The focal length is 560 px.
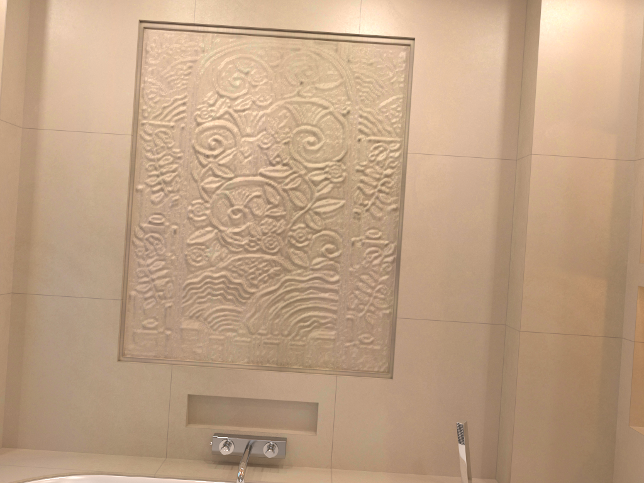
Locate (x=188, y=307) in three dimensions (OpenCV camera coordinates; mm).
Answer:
(-524, 260, 2185)

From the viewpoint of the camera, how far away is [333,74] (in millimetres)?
2183

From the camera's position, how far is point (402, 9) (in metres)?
2.16

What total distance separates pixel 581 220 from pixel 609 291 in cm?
28

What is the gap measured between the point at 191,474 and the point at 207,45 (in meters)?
1.62

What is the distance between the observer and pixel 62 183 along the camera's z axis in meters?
2.16

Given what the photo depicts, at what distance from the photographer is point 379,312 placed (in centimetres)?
219

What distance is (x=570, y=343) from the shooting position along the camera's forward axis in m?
2.01

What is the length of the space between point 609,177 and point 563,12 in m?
0.61

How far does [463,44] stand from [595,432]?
4.99ft

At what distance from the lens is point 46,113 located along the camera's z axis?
216 cm

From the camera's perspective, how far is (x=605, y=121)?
2007 millimetres

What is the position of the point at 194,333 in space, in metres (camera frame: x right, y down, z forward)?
(-0.50, 0.36, 2.18)

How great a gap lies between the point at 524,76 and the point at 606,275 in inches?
31.6

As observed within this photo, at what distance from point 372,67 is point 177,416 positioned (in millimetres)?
1557

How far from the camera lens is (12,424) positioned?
2160 millimetres

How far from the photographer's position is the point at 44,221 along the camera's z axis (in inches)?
84.9

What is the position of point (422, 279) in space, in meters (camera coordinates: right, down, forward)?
(0.39, 0.15, 2.16)
